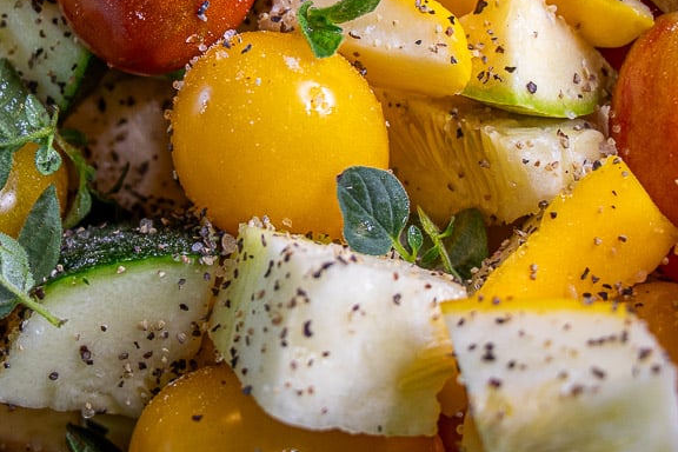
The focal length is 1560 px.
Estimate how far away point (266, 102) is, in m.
0.189
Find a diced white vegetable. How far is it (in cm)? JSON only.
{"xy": [334, 334], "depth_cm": 17.1}
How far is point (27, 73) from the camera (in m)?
0.210
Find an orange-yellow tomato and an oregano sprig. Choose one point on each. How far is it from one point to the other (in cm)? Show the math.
Orange-yellow tomato: pixel (272, 131), depth: about 18.9 cm
Oregano sprig: pixel (405, 226), depth: about 19.5 cm
Gap across the image: about 2.1 cm
Depth gap = 19.5 - 18.9 = 0.6 cm
Total distance = sqrt(gap across the image^2 + depth gap^2) = sqrt(2.1^2 + 0.6^2) = 2.2 cm
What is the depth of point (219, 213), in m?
0.196
